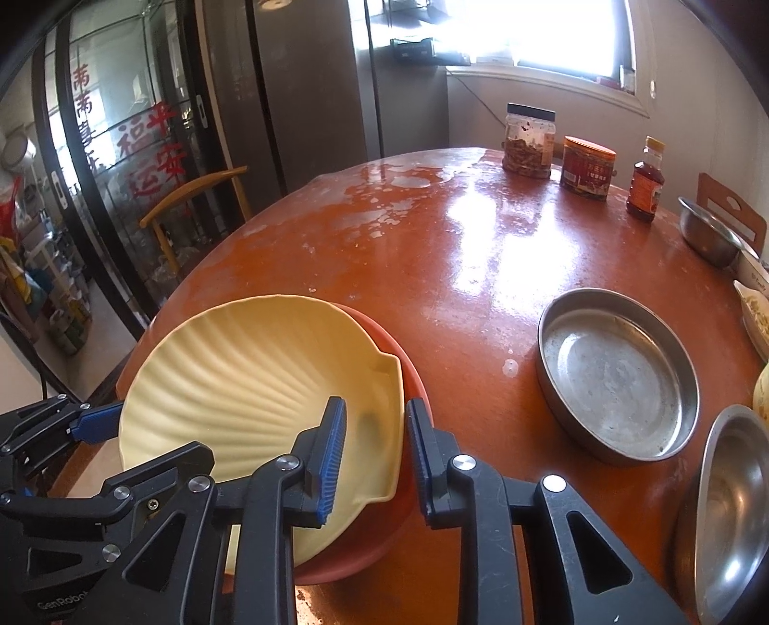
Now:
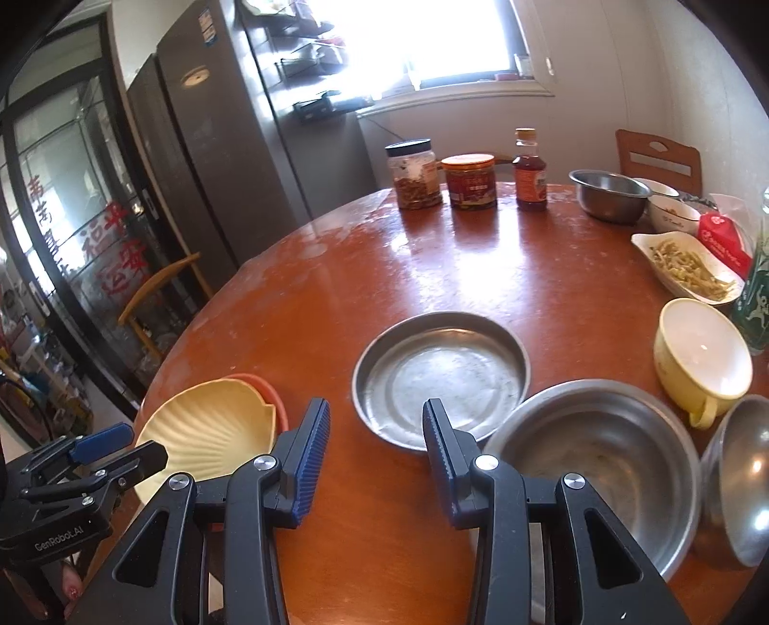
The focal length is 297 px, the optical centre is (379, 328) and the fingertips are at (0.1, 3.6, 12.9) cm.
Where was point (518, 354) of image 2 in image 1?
[682, 367]
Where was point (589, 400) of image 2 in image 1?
[739, 427]
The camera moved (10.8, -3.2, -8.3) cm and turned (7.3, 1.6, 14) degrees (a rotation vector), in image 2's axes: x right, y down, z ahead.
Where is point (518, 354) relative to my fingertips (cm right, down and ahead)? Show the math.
Match in image 1: (682, 367)
Lens distortion: too large to triangulate
Estimated depth ≈ 21.7 cm
Right of the camera ≈ 11.0 cm
Down from the camera ≈ 2.0 cm
Offset = (right, down, depth) - fingertips = (11.0, 2.0, 21.7) - (0.1, 3.6, 12.9) = (10.9, -1.6, 8.8) cm
Between the fingers? no
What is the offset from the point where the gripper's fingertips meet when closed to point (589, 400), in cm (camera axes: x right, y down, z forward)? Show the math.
Match in image 1: (739, 427)
Lens distortion: too large to triangulate
Estimated depth ≈ 14.7 cm
Right of the camera ≈ 13.1 cm
Down from the camera ≈ 4.5 cm
Offset = (right, down, depth) - fingertips = (13.1, 4.5, 14.7) - (0.1, 3.6, 12.9) = (13.0, 0.9, 1.8) cm
Between the fingers? no
